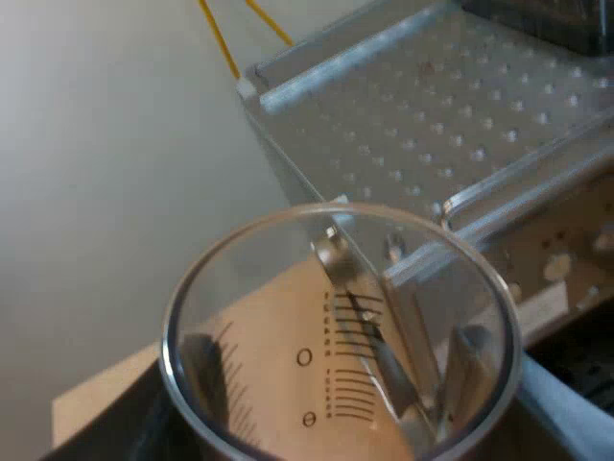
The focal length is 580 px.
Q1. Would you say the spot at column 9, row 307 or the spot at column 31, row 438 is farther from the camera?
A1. the spot at column 31, row 438

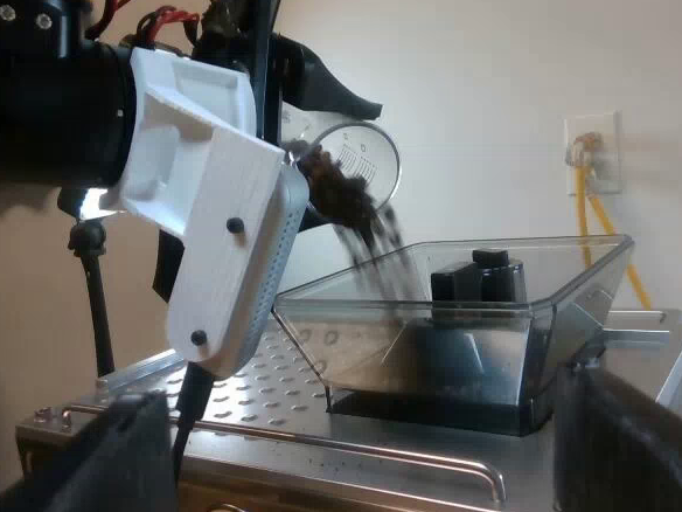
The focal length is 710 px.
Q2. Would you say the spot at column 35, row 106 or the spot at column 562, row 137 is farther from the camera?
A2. the spot at column 562, row 137

